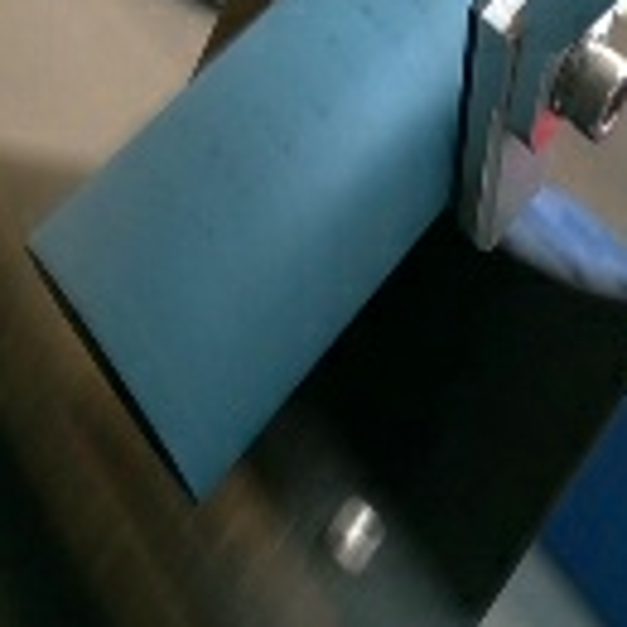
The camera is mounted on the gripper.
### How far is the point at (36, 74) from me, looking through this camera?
0.221 meters

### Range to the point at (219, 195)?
0.109 meters

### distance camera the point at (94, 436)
0.127 meters

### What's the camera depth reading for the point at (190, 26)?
0.366 meters

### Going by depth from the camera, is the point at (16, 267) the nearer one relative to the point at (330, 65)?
no

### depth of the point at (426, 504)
0.159 meters

